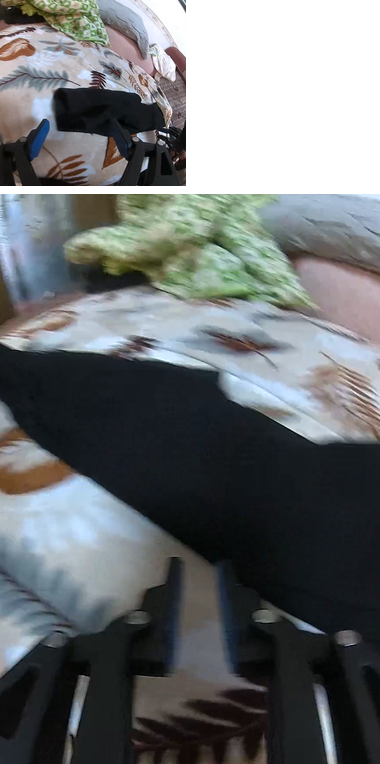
Could you check which is nearer to the camera, the leaf-patterned blanket at (25, 73) or the green patterned cloth at (65, 13)?
=> leaf-patterned blanket
whether pixel (133, 122) is farther from the viewer than the grey pillow at (127, 24)
=> No
Estimate the distance from the camera to pixel (129, 123). Report lengths in m. Just the number.
=> 0.257
Is the distance from the camera to pixel (124, 68) smaller than the distance from the camera to pixel (142, 64)?
=> Yes
Could you check which is nearer to the camera, pixel (2, 117) or pixel (96, 66)?
=> pixel (2, 117)
Distance of pixel (135, 21) from the lens? Report lengths in m. Just the number.
=> 0.491
Estimate the true distance between the grey pillow at (127, 24) and the green patterned cloth at (65, 13). Report lengths in m. Just the number.
=> 0.408
